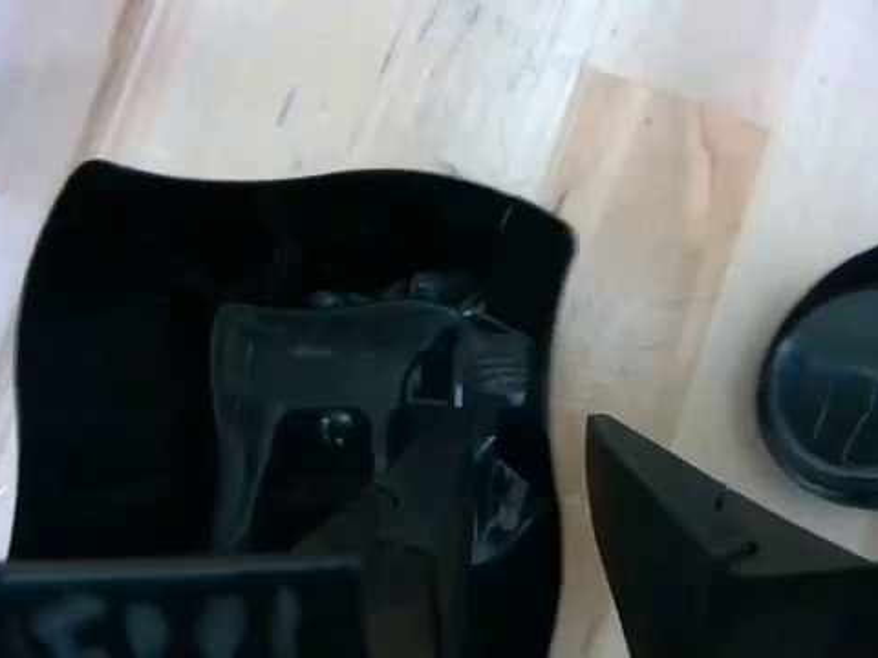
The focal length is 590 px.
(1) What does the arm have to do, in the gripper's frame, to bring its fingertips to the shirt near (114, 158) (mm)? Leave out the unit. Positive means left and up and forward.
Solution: Not in the image.
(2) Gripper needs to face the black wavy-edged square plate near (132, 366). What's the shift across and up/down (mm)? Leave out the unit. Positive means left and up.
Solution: +81, +8
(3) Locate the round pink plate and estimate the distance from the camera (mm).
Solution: Not in view.
